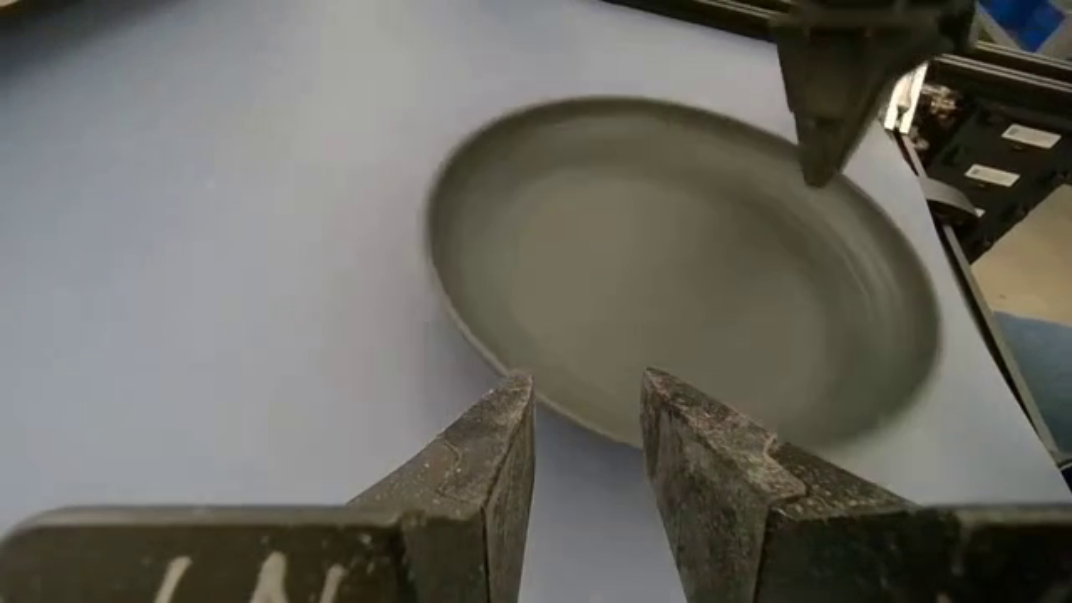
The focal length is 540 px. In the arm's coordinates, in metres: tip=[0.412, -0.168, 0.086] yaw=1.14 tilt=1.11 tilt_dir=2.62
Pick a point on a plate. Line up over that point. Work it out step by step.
Plate: pixel (642, 248)
Where the gripper would land: (518, 557)
Error right in the picture ~ 0.051 m
Error up in the picture ~ 0.134 m
Picture right, in the arm's axes = (cos(yaw), sin(yaw)) = (cos(1.14), sin(1.14)) = (0.418, 0.909)
Picture up, in the arm's axes = (-sin(yaw), cos(yaw)) = (-0.909, 0.418)
Move = error right * picture right + error up * picture up = 0.051 * (0.418, 0.909) + 0.134 * (-0.909, 0.418) = (-0.100, 0.102) m
New position = tip + move = (0.412, -0.168) + (-0.100, 0.102) = (0.312, -0.066) m
Length of the move = sqrt((-0.100)**2 + 0.102**2) = 0.143 m
Lined up before moving (within 0.02 m)? 0.143 >= 0.02, so no
